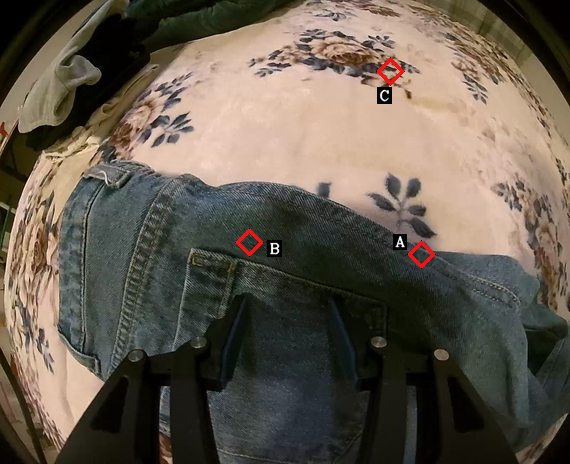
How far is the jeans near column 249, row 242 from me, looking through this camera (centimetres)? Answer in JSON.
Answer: {"answer_cm": 10.7}
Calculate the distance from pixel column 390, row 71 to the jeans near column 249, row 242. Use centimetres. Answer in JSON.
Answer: {"answer_cm": 28.9}
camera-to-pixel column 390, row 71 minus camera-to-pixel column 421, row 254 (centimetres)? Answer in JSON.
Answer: {"answer_cm": 10.3}
